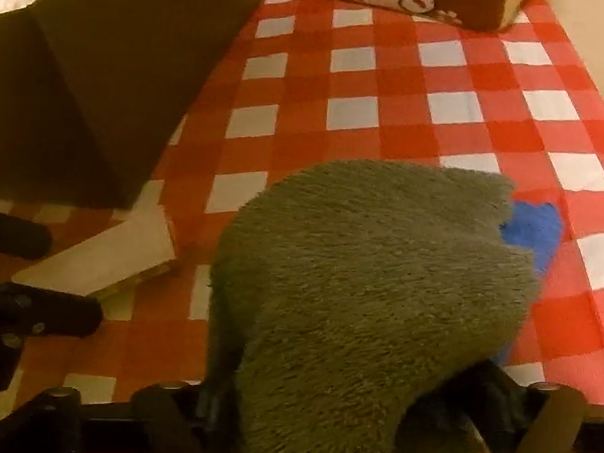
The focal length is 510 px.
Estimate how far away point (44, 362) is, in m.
0.189
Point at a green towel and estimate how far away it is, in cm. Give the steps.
Position in the image: (364, 280)
Edge pixels: (209, 331), (517, 331)
Size in the image = 517 − 209 = 308 px
Actual size ≈ 7.6 cm
Depth = focal length × actual size / size in the image = 510 × 7.6 / 308 = 12.6 cm
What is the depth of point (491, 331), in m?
0.112
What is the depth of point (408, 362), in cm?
10.5
